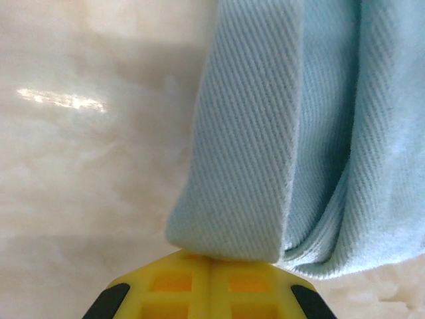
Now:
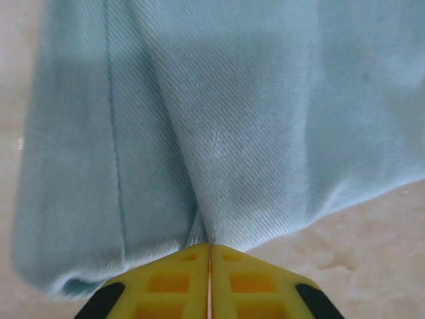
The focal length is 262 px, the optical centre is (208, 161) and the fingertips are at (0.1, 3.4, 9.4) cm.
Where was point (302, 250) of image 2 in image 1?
[371, 276]
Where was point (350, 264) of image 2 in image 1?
[410, 302]
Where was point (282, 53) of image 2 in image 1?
out of view
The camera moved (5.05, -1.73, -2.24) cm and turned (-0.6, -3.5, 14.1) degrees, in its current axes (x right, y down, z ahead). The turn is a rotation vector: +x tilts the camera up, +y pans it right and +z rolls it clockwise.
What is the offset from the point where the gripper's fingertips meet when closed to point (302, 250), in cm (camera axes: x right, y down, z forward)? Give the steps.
Match in image 1: (371, 276)
Lens distortion: small
With the camera's turn undone = (371, 276) rotated by (0.6, 3.5, -14.1) degrees = (417, 231)
Shift in x = 417 - 302 = 115 px
Pixels from centre = 417 - 208 = 209 px
Depth = (focal length · move right - pixels from centre · move ahead) / shift = (262 · 5.05 - 209 · (-2.24)) / 115 = (1323.1 - (-468.16)) / 115 = 1791.26 / 115 = 15.6 cm
Right of the camera = (x - centre x) · depth / focal length = (302 - 208) · 15.6 / 262 = 5.6 cm
Down from the camera = (y - centre y) · depth / focal length = (250 - 161) · 15.6 / 262 = 5.3 cm
Offset = (right, down, depth) - fingertips = (5.6, 5.3, 15.6) - (0.1, 3.4, 9.4) = (5.5, 1.9, 6.2) cm
Between the fingers? no
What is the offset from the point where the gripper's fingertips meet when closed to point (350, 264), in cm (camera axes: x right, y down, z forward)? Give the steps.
Match in image 1: (410, 302)
Lens distortion: small
With the camera's turn undone = (410, 302) rotated by (0.6, 3.5, -14.1) degrees = (466, 248)
Shift in x = 466 - 350 = 116 px
Pixels from centre = 466 - 208 = 258 px
Depth = (focal length · move right - pixels from centre · move ahead) / shift = (262 · 5.05 - 258 · (-2.24)) / 116 = (1323.1 - (-577.92)) / 116 = 1901.02 / 116 = 16.4 cm
Right of the camera = (x - centre x) · depth / focal length = (350 - 208) · 16.4 / 262 = 8.9 cm
Down from the camera = (y - centre y) · depth / focal length = (264 - 161) · 16.4 / 262 = 6.4 cm
Offset = (right, down, depth) - fingertips = (8.9, 6.4, 16.4) - (0.1, 3.4, 9.4) = (8.8, 3.0, 7.0) cm
Between the fingers? no
